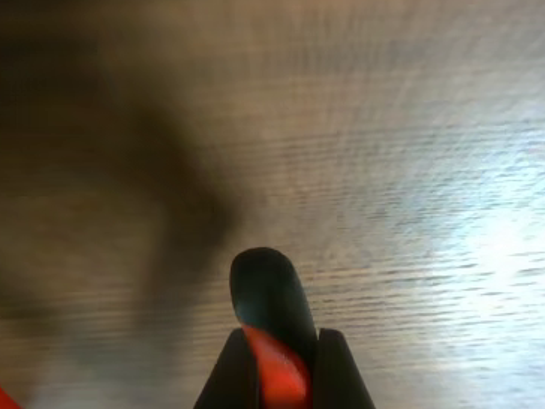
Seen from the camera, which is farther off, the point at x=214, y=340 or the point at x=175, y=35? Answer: point at x=214, y=340
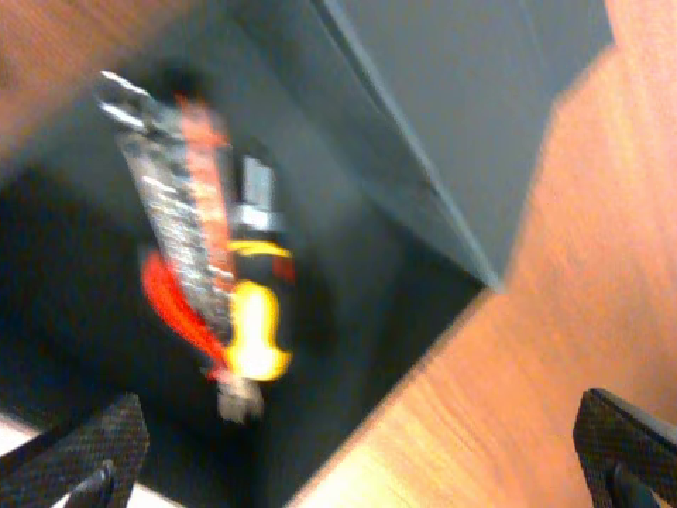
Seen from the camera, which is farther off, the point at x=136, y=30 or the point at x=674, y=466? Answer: point at x=136, y=30
